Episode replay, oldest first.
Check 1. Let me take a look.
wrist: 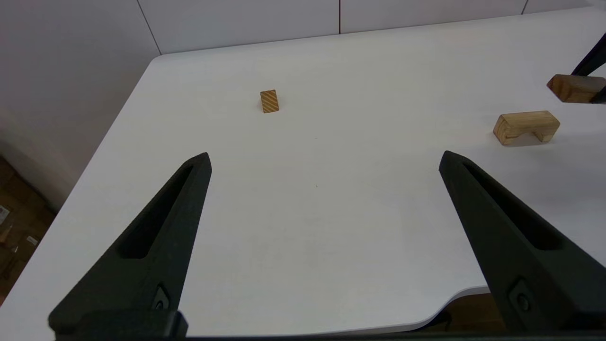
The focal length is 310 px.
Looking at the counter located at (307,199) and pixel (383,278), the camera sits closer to pixel (383,278).
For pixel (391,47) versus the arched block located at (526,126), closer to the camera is the arched block located at (526,126).
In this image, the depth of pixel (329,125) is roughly 45.1 cm.
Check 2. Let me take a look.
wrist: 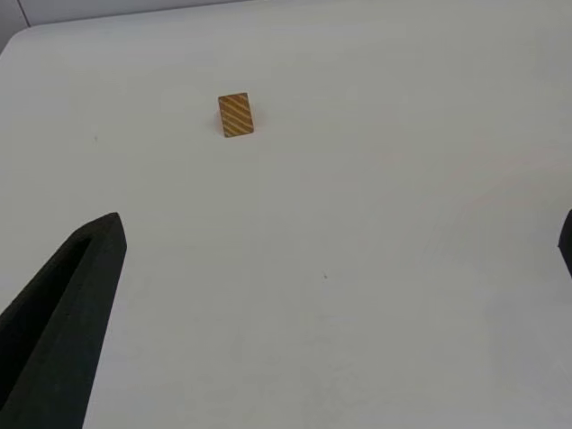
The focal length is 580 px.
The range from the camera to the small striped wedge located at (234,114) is 49.1 cm.
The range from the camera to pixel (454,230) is 38.7 cm.
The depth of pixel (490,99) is 49.4 cm.
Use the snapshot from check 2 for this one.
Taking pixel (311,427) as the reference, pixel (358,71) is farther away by 25.6 cm.
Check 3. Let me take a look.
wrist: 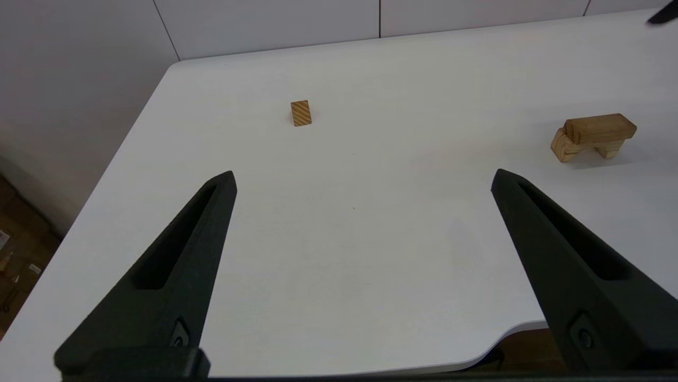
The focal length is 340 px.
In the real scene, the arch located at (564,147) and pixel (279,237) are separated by 33.4 cm, point to point.
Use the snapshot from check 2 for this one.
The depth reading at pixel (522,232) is 37.9 cm.
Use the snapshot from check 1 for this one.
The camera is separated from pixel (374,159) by 39.6 cm.
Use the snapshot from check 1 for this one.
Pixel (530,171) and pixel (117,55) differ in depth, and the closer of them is pixel (530,171).
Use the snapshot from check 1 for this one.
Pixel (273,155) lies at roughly 41.6 cm from the camera.
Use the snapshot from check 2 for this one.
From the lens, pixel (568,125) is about 45.8 cm away.
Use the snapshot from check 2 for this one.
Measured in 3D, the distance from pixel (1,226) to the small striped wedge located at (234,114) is 19.9 cm.
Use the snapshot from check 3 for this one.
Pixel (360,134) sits 46.1 cm from the camera.
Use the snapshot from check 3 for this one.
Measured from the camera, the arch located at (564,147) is 38.6 cm away.
